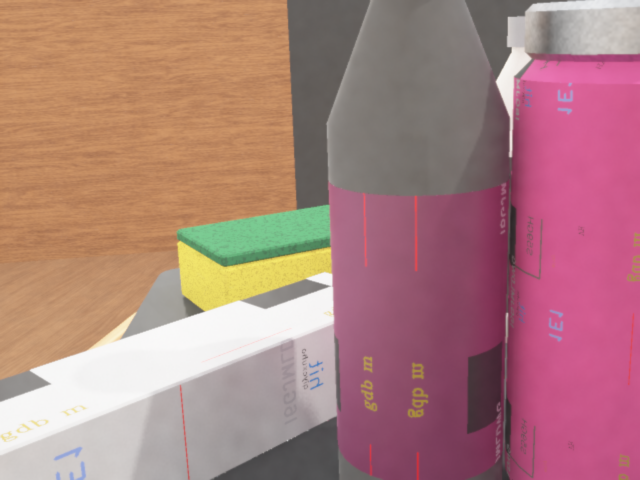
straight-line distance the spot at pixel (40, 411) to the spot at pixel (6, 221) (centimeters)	362.4
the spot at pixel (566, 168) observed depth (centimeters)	21.0
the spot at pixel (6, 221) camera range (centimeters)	360.8
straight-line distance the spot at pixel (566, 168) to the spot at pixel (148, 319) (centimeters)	27.3
